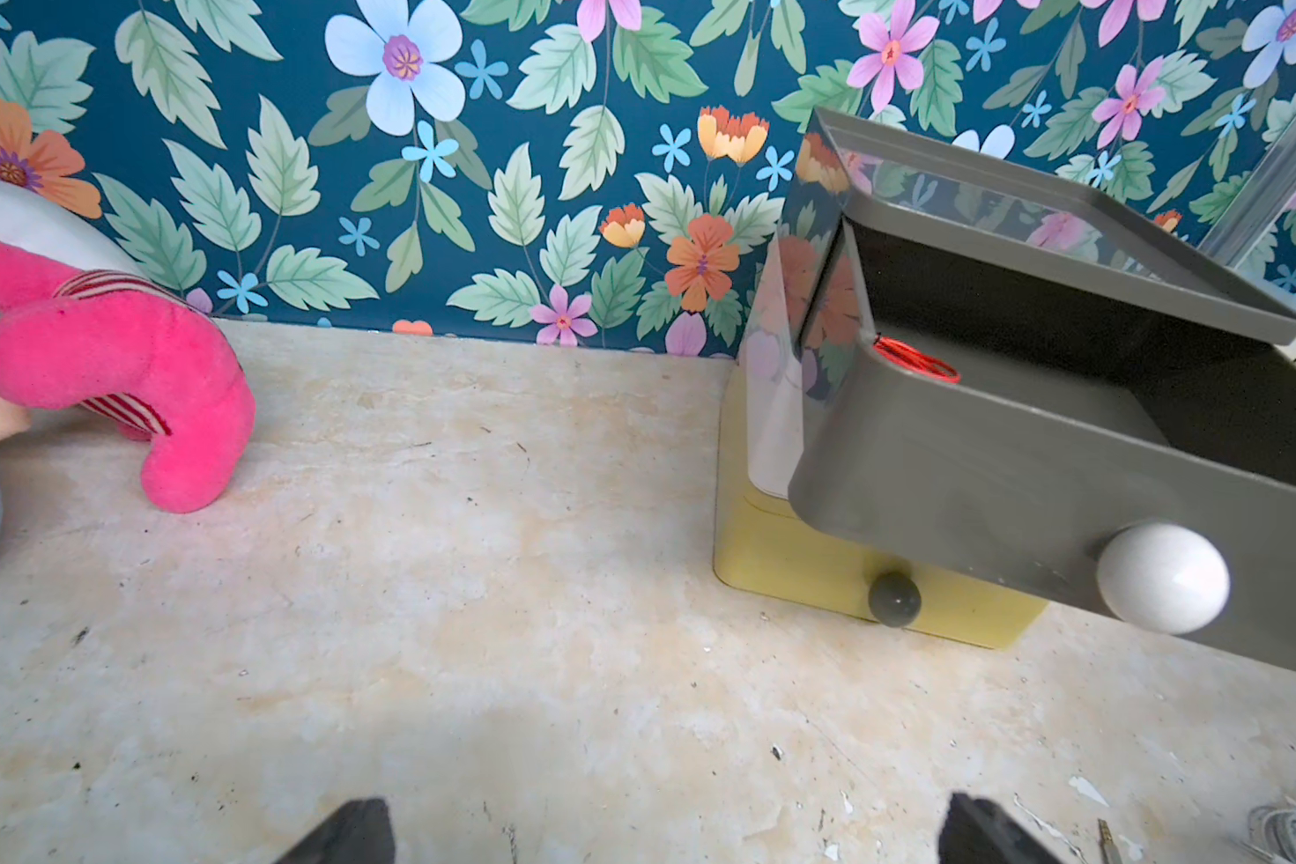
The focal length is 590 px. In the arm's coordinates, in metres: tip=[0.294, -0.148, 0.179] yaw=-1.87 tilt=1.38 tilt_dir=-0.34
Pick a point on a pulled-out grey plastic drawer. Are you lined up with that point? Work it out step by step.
Pulled-out grey plastic drawer: pixel (1114, 389)
Going straight down, the gripper lands: below the picture
Gap right in the picture: about 0.241 m
Gap up in the picture: about 0.237 m
Picture right, in the arm's axes = (cos(yaw), sin(yaw)) = (cos(-1.87), sin(-1.87)) = (-0.295, -0.956)
Picture up, in the arm's axes = (-sin(yaw), cos(yaw)) = (0.956, -0.295)
Move = gap right * picture right + gap up * picture up = 0.241 * (-0.295, -0.956) + 0.237 * (0.956, -0.295) = (0.155, -0.300) m
Target = tip + move = (0.294, -0.148) + (0.155, -0.300) = (0.449, -0.448) m
Distance to move = sqrt(0.155^2 + (-0.300)^2) = 0.338 m
Lined up (within 0.02 m)? 0.338 >= 0.02, so no
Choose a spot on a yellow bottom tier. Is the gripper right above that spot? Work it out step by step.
Yellow bottom tier: pixel (779, 558)
Going straight down, the gripper lands: below the picture
Gap right in the picture: about 0.089 m
Gap up in the picture: about 0.205 m
Picture right, in the arm's axes = (cos(yaw), sin(yaw)) = (cos(-1.87), sin(-1.87)) = (-0.295, -0.956)
Picture up, in the arm's axes = (-sin(yaw), cos(yaw)) = (0.956, -0.295)
Move = gap right * picture right + gap up * picture up = 0.089 * (-0.295, -0.956) + 0.205 * (0.956, -0.295) = (0.170, -0.146) m
Target = tip + move = (0.294, -0.148) + (0.170, -0.146) = (0.464, -0.294) m
Distance to move = sqrt(0.170^2 + (-0.146)^2) = 0.224 m
Lined up (within 0.02 m)? 0.224 >= 0.02, so no
